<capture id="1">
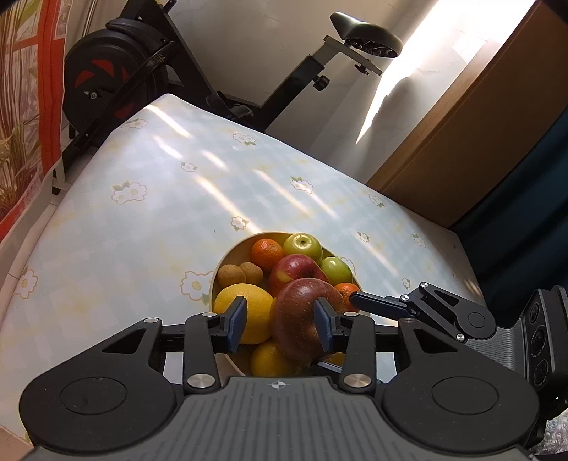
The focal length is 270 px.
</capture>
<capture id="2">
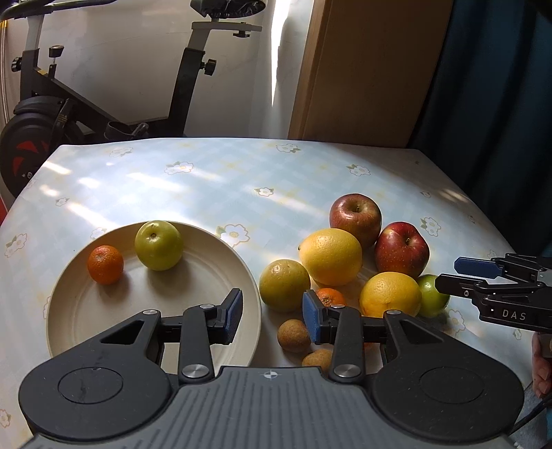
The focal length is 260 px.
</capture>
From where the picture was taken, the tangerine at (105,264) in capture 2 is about twenty centimetres away.
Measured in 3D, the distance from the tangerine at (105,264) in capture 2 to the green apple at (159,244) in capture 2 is six centimetres.
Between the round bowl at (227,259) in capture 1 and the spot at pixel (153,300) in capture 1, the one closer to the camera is the spot at pixel (153,300) in capture 1.
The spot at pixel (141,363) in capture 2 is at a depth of six centimetres.
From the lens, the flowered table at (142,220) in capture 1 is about twenty-seven centimetres away.
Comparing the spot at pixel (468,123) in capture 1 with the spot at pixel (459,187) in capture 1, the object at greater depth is the spot at pixel (459,187) in capture 1.
